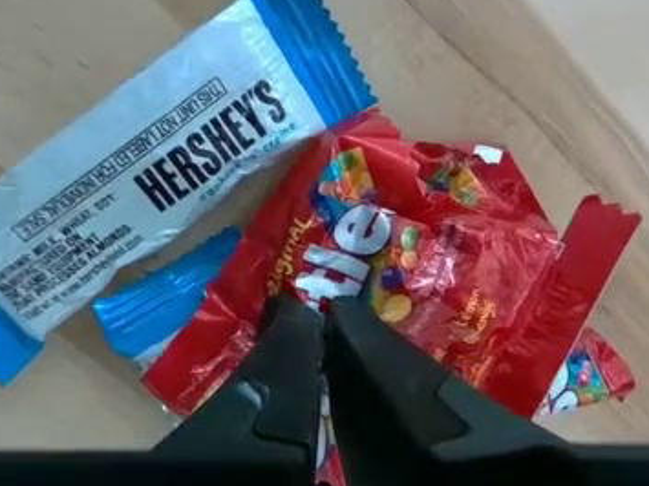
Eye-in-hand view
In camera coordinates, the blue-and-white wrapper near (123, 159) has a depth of 104mm.
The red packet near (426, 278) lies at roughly 109mm from the camera.
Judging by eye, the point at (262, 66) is 108mm from the camera.
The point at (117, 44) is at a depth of 112mm.
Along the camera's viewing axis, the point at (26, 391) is 119mm out.
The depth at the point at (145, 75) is 103mm.
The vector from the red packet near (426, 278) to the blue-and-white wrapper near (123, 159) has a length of 59mm.
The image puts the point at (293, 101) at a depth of 111mm.
